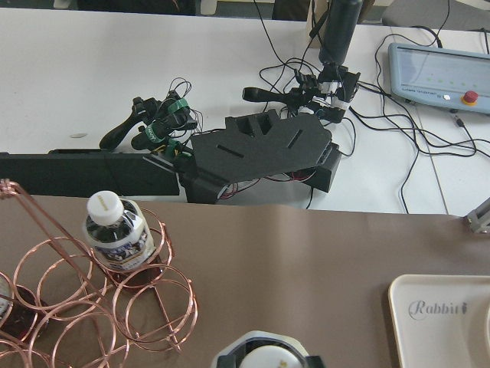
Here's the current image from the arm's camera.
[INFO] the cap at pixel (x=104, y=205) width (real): 3.0 centimetres.
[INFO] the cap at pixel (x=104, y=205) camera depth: 32.7 centimetres.
